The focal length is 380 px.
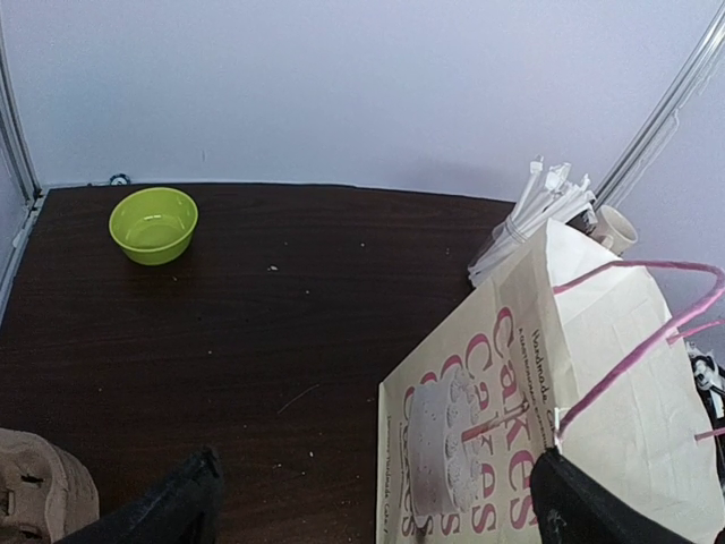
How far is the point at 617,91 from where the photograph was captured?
0.590m

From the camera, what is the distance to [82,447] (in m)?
0.273

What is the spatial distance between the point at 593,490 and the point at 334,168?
61.0 centimetres

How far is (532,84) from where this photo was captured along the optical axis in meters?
0.557

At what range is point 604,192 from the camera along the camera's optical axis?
32.05 inches

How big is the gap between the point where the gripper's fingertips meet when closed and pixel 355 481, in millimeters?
291

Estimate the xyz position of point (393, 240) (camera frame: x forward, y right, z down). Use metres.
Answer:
(0.577, 0.031, -0.065)

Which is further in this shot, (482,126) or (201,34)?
(482,126)

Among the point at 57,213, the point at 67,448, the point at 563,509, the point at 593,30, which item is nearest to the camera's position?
the point at 563,509

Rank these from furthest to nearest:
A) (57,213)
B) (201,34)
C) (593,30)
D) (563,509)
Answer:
(593,30) → (57,213) → (201,34) → (563,509)

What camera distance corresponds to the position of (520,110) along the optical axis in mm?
598

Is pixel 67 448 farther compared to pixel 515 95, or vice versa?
pixel 515 95

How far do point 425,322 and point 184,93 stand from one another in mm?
460

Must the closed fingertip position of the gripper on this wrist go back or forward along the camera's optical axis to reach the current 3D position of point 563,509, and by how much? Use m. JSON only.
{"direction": "back", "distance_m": 0.020}

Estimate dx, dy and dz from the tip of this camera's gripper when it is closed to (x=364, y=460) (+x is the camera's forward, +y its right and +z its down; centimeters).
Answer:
(26.8, -1.1, 12.9)

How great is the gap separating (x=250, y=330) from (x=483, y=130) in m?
0.508

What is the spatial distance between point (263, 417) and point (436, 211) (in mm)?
457

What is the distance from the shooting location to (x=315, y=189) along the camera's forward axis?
1.970 ft

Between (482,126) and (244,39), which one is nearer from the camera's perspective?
(244,39)

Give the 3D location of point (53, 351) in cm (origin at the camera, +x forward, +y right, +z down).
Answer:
(31.5, -35.5, 7.6)

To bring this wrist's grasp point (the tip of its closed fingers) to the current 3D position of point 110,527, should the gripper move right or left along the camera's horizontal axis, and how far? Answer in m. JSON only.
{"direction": "left", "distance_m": 0.052}

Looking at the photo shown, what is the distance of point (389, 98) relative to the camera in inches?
20.98

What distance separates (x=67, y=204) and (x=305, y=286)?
1.286 feet

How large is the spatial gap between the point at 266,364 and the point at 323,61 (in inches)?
15.80

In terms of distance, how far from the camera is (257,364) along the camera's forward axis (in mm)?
393

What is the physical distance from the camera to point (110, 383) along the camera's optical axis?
1.059 feet

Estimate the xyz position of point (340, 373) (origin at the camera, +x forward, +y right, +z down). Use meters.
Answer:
(0.417, -0.037, 0.100)
